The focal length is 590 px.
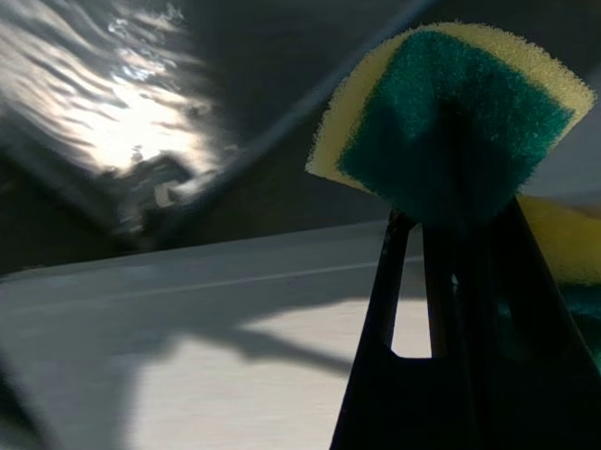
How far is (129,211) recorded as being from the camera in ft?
1.53

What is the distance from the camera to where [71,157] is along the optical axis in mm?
451

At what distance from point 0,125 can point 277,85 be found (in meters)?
0.19

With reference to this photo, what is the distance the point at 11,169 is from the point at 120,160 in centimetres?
6.8

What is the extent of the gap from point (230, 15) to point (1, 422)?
0.953ft

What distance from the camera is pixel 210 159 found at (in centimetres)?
45.8

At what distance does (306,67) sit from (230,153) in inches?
3.41

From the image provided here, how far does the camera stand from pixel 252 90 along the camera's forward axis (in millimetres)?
445

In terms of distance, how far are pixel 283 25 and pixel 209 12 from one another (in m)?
0.05

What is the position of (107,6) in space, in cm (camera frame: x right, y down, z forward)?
(-13.1, -15.2, 42.7)

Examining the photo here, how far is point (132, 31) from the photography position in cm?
43.3

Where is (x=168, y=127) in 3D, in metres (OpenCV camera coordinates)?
(-0.095, -0.072, 0.450)

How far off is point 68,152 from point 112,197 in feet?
0.14

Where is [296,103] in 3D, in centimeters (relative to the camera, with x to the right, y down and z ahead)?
(-0.1, -9.2, 44.6)

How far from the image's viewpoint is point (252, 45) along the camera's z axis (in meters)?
0.44

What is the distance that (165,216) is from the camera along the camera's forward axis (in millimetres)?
469

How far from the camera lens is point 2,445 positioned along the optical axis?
296 millimetres

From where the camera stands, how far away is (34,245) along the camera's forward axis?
1.288 feet
